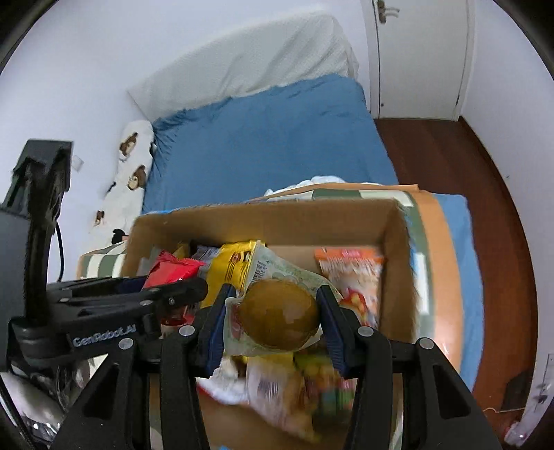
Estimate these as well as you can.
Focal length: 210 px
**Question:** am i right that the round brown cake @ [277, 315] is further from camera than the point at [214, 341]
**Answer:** yes

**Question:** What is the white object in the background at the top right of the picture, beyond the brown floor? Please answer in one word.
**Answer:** Door

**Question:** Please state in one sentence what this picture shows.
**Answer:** A black robotic gripper holds a round brown item in clear wrapping above an open brown box of packaged goods.

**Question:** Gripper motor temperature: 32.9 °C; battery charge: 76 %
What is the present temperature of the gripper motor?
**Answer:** It is 32.9 °C.

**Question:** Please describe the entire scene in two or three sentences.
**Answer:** In a room with white walls, a black gripper holds a round brown item in clear packaging over an open brown box containing various colourful packages. Behind the box is a bed-like surface with a blue cover and a white pillow. A white door and a dark brown floor are visible in the background.

